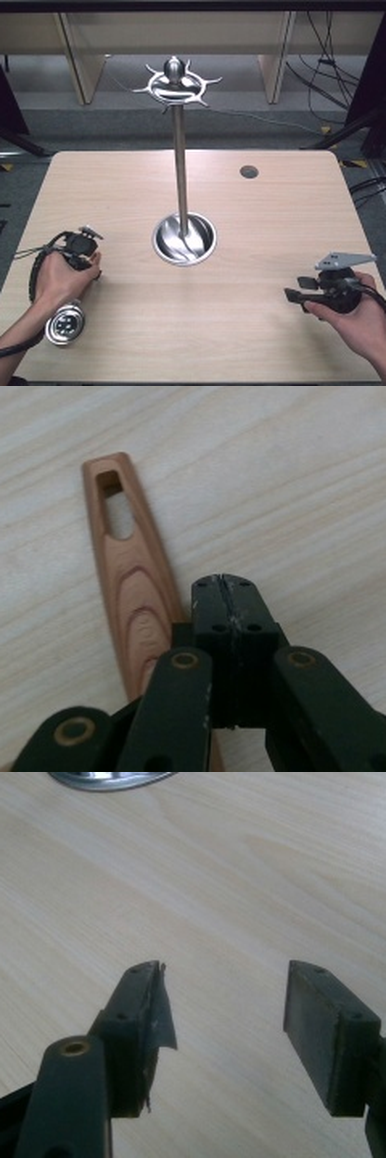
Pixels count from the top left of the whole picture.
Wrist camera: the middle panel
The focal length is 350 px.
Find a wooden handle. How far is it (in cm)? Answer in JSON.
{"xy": [129, 579], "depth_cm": 11.3}
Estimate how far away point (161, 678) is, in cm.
6.5
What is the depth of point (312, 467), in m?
0.12
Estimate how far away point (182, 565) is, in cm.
12.2
